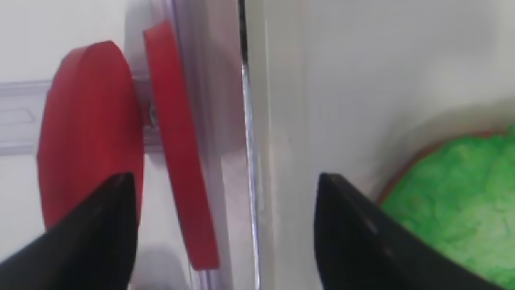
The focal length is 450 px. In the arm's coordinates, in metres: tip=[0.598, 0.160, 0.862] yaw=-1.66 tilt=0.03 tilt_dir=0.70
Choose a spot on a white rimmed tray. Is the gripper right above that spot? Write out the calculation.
White rimmed tray: at (314, 26)
Going straight down, the gripper lands at: (228, 90)
Offset right in the image ≈ 0.036 m
Offset up in the image ≈ 0.028 m
Image right, in the arm's axes = (cos(yaw), sin(yaw)) = (cos(-1.66), sin(-1.66)) = (-0.089, -0.996)
Image up, in the arm's axes = (-sin(yaw), cos(yaw)) = (0.996, -0.089)
Move = offset right × image right + offset up × image up = 0.036 × (-0.089, -0.996) + 0.028 × (0.996, -0.089) = (0.025, -0.038) m
Goal = tip + move = (0.598, 0.160) + (0.025, -0.038) = (0.623, 0.122) m
Length of the move = √(0.025² + (-0.038)²) = 0.045 m
Lined up (within 0.02 m)? 0.045 ≥ 0.02, so no
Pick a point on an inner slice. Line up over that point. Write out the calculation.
Inner slice: at (182, 154)
Going straight down, the gripper lands at: (228, 90)
Offset right in the image ≈ -0.011 m
Offset up in the image ≈ 0.013 m (as if seen from straight overhead; perspective puts the point's pixel below the landing spot)
Image right, in the arm's axes = (cos(yaw), sin(yaw)) = (cos(-1.66), sin(-1.66)) = (-0.089, -0.996)
Image up, in the arm's axes = (-sin(yaw), cos(yaw)) = (0.996, -0.089)
Move = offset right × image right + offset up × image up = -0.011 × (-0.089, -0.996) + 0.013 × (0.996, -0.089) = (0.014, 0.010) m
Goal = tip + move = (0.598, 0.160) + (0.014, 0.010) = (0.612, 0.170) m
Length of the move = √(0.014² + 0.010²) = 0.017 m
Lined up to begin with (within 0.02 m)? 0.017 < 0.02, so yes
